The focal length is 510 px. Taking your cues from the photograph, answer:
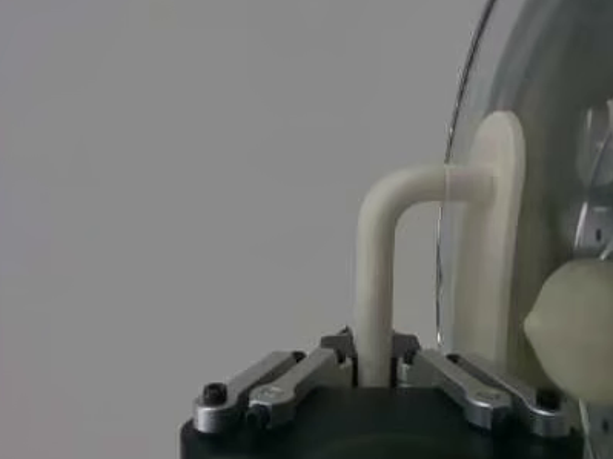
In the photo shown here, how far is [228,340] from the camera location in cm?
52.7

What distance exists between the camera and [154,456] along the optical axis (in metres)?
0.555

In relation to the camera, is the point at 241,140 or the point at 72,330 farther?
the point at 72,330

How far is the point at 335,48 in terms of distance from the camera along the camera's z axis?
0.472 m

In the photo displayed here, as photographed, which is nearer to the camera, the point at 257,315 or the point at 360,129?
the point at 360,129

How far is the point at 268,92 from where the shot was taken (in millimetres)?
484

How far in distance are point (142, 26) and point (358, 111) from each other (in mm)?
217

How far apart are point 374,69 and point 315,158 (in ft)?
0.329

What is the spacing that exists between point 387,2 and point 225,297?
325 mm

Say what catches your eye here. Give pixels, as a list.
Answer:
- round glass lid (470, 131)

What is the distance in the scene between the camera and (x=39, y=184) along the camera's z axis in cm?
51.8

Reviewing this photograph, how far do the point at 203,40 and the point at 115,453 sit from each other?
43.6cm

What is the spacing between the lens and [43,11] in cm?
48.0

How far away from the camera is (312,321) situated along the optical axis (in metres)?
0.516

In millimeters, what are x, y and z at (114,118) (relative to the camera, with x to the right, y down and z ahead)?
(-183, -106, 499)

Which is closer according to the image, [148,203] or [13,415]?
[148,203]

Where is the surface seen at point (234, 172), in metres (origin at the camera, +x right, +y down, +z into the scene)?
(-0.069, -0.055, 0.499)

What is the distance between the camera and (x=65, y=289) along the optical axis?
1.747 feet
